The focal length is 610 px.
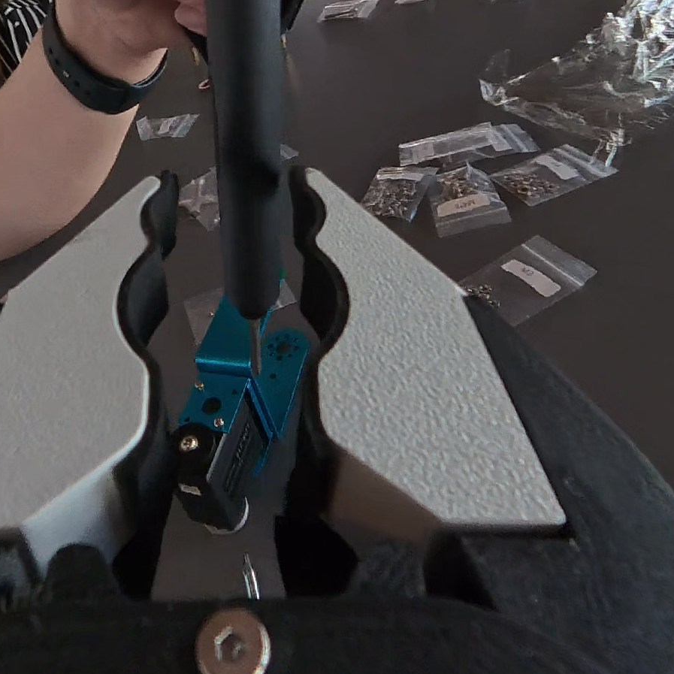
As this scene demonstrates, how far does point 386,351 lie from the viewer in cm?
8.9

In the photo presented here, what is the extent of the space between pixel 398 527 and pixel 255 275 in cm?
9.7

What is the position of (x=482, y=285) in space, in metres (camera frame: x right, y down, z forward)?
(0.073, -0.032, 0.336)

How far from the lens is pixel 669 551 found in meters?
0.072

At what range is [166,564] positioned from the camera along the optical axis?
260mm

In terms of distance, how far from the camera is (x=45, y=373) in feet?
0.257

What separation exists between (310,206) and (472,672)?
82 mm

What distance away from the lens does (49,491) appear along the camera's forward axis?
66 millimetres

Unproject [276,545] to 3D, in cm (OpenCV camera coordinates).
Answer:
(-2.7, 7.9, 26.0)

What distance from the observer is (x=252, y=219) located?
146 mm

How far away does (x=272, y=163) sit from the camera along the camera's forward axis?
13.9 centimetres

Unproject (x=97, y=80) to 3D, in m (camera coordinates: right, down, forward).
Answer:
(-0.115, -0.124, 0.259)

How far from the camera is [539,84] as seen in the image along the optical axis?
45.3 cm

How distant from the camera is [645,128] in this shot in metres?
0.405
